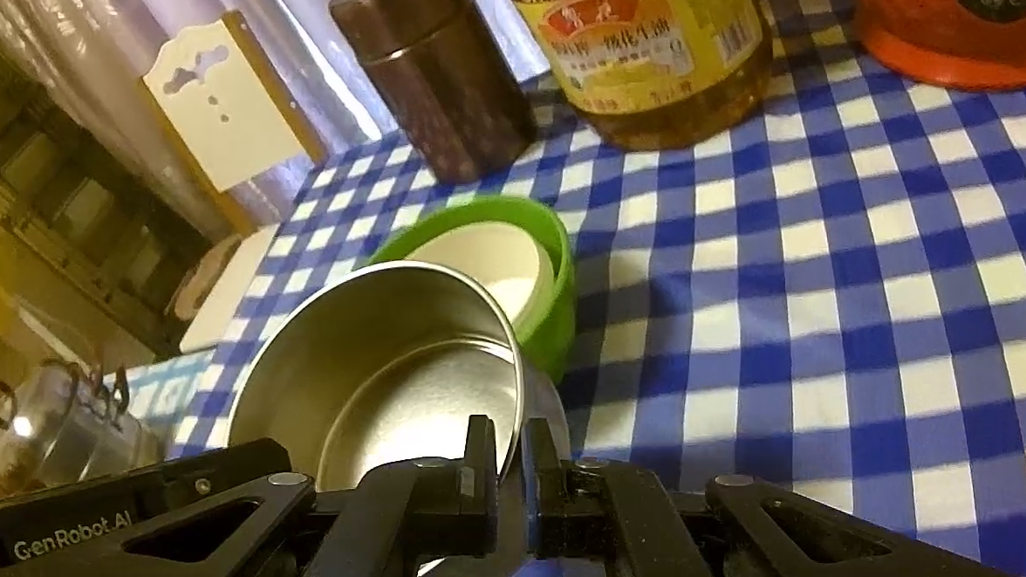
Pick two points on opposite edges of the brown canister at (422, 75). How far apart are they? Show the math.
Real size ≈ 10.5 cm
Edges: (384, 98), (492, 35)
Size in pixels = √((492 - 384)² + (98 - 35)²) = 125 px
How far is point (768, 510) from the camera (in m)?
0.08
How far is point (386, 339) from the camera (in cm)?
22.0
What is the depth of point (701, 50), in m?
0.40
